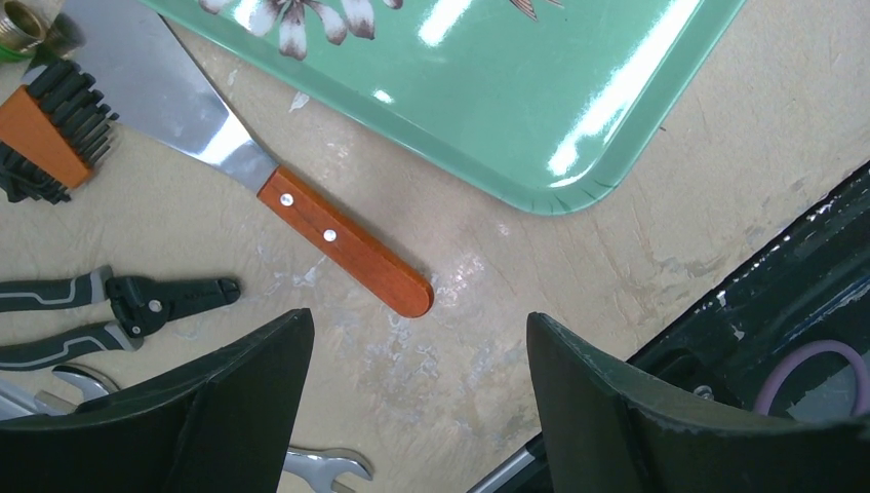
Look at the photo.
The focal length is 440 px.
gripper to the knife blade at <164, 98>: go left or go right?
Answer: left
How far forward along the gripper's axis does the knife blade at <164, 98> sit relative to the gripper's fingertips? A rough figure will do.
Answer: 14 cm
